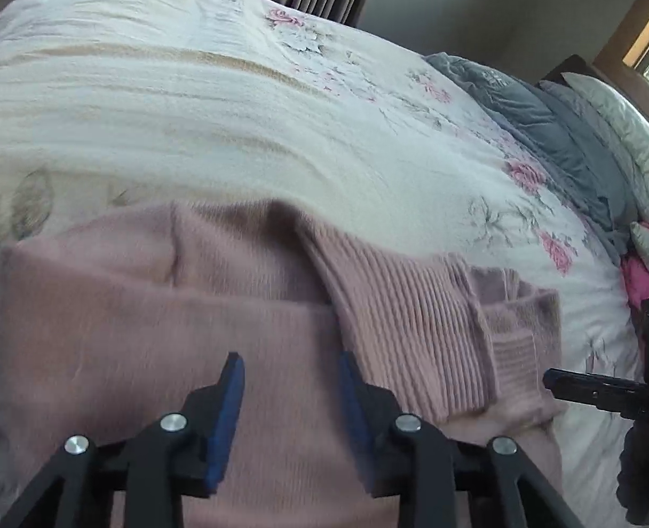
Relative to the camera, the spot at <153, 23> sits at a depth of 364 mm.
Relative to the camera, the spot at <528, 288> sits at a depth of 347 mm.
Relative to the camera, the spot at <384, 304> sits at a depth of 204 mm.
